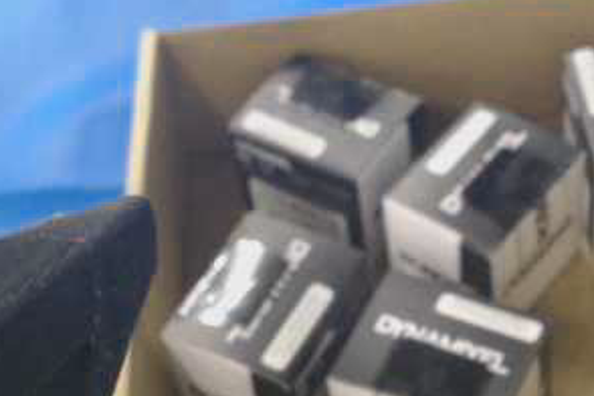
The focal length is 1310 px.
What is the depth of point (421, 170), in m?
0.465
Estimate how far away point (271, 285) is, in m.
0.436
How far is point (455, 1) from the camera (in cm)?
50.3
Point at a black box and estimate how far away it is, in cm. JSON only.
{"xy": [437, 378], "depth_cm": 40.6}
